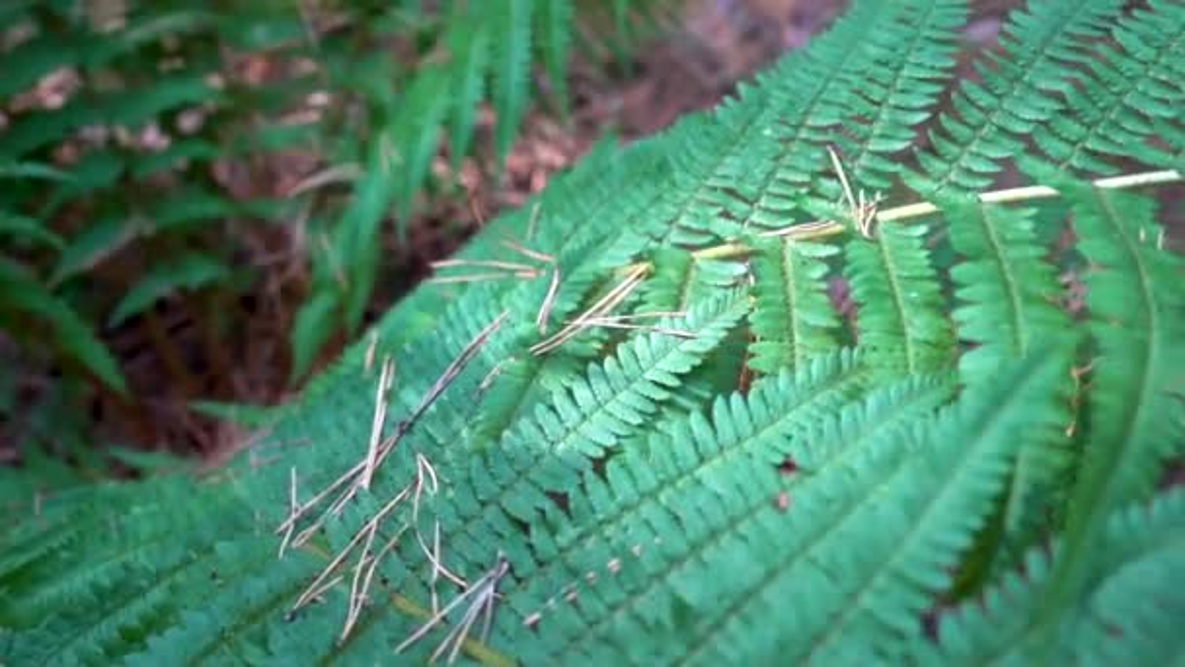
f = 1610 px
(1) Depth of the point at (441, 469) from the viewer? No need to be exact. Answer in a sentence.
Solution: The point at (441, 469) lies at roughly 34 centimeters from the camera.
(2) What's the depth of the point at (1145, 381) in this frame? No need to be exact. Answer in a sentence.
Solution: In camera coordinates, the point at (1145, 381) has a depth of 29 centimeters.
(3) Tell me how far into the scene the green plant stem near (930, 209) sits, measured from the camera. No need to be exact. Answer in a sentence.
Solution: The camera sees the green plant stem near (930, 209) at a depth of 35 centimeters.
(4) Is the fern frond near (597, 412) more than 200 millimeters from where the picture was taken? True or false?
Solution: true
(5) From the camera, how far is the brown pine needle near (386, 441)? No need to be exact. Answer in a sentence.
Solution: The estimated depth of the brown pine needle near (386, 441) from the camera is 35 centimeters.
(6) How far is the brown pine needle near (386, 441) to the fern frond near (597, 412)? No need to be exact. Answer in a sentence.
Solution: The brown pine needle near (386, 441) and the fern frond near (597, 412) are 5 centimeters apart.
